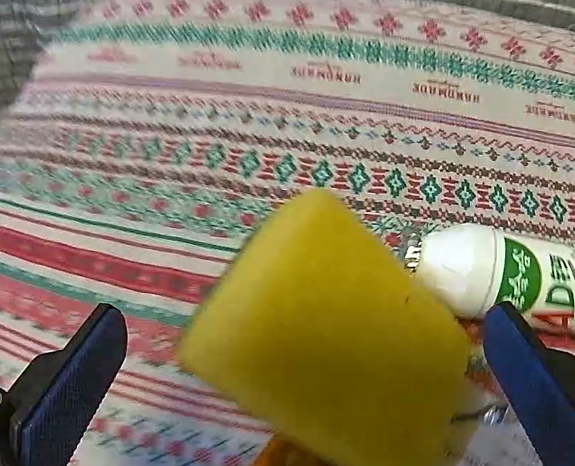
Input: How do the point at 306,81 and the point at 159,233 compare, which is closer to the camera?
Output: point at 159,233
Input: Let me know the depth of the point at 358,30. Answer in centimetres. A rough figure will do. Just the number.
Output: 25
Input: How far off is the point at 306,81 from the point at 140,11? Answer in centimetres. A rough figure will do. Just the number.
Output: 14
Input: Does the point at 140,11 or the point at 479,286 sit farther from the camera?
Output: point at 140,11
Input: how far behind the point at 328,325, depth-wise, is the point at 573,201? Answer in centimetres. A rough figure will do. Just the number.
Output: 9
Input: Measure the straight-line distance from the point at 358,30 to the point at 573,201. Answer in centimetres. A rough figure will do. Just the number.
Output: 16
